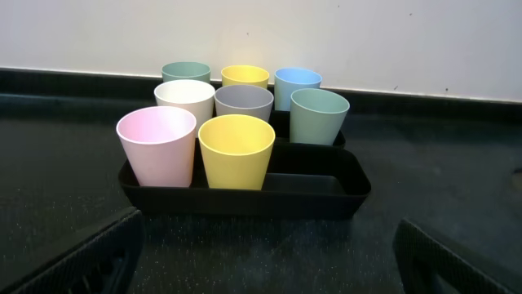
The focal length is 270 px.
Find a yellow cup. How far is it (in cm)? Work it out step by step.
Position in the image: (236, 135)
Endpoints: (234, 188), (237, 114)
Size in the image = √((237 − 234)² + (188 − 114)²) = 74 px
Physical size ≈ 8.3 cm
Distance = focal length × physical size / size in the image = 270 × 8.3 / 74 = 30.3 cm
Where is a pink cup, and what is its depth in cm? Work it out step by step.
Position in the image: (157, 129)
Endpoints: (154, 186), (156, 106)
Size in the image = √((156 − 154)² + (186 − 106)²) = 80 px
Physical size ≈ 8.6 cm
Distance = focal length × physical size / size in the image = 270 × 8.6 / 80 = 29.0 cm
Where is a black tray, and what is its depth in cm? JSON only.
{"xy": [316, 186], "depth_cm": 34.7}
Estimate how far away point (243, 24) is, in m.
0.451
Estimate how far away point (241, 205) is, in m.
0.285
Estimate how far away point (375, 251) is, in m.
0.274
